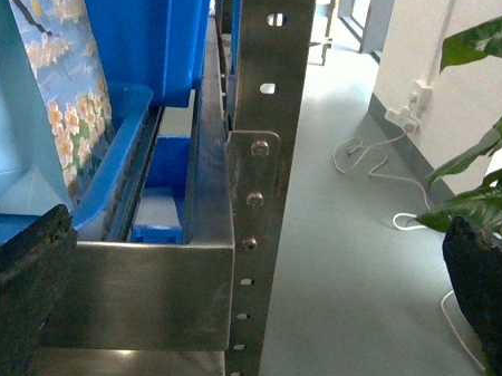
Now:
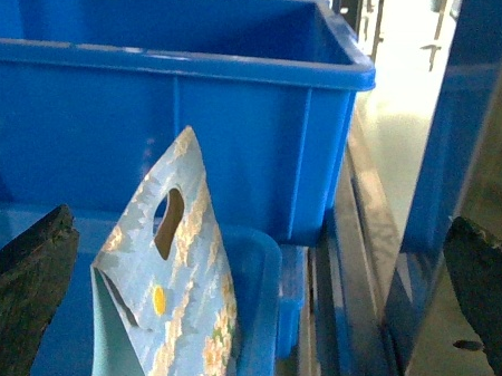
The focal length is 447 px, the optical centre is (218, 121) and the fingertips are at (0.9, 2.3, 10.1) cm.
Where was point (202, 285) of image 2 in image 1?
[78, 58]
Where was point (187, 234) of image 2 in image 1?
[64, 11]
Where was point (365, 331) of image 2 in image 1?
[213, 123]
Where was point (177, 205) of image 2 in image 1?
out of view
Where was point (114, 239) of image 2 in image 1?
out of view
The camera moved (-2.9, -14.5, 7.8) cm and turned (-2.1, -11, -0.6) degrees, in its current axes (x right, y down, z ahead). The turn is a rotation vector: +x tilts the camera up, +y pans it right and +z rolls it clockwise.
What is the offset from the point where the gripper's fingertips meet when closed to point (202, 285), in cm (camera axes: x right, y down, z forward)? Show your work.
Match in image 1: (78, 58)
Lens distortion: small
With the camera's turn undone = (78, 58) rotated by (2.1, 11, 0.6) degrees = (168, 43)
Disparity in y = 43 - 285 = -242 px
Pixels from centre = 43 - 121 = -78 px
Depth = (focal length * move down - pixels from centre * move ahead) / disparity = (447 * (-14.5) - (-78) * 7.8) / (-242) = (-6481.5 - (-608.4)) / (-242) = -5873.1 / (-242) = 24.3 cm
Right of the camera = (x - centre x) * depth / focal length = (202 - 218) * 24.3 / 447 = -0.9 cm
Down from the camera = (y - centre y) * depth / focal length = (285 - 121) * 24.3 / 447 = 8.9 cm
From the fingertips = (right, down, depth) - fingertips = (-0.9, 8.9, 24.3) - (0.9, 2.3, 10.1) = (-1.8, 6.6, 14.2) cm
Between the fingers? no
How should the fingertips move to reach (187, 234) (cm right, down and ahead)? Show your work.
Match in image 1: (64, 11)
Lens distortion: small
With the camera's turn undone = (64, 11) rotated by (2.1, 11, 0.6) degrees = (155, -2)
Disparity in y = -2 - 234 = -236 px
Pixels from centre = -2 - 121 = -123 px
Depth = (focal length * move down - pixels from centre * move ahead) / disparity = (447 * (-14.5) - (-123) * 7.8) / (-236) = (-6481.5 - (-959.4)) / (-236) = -5522.1 / (-236) = 23.4 cm
Right of the camera = (x - centre x) * depth / focal length = (187 - 218) * 23.4 / 447 = -1.6 cm
Down from the camera = (y - centre y) * depth / focal length = (234 - 121) * 23.4 / 447 = 5.9 cm
From the fingertips = (right, down, depth) - fingertips = (-1.6, 5.9, 23.4) - (0.9, 2.3, 10.1) = (-2.5, 3.6, 13.3) cm
Between the fingers? no
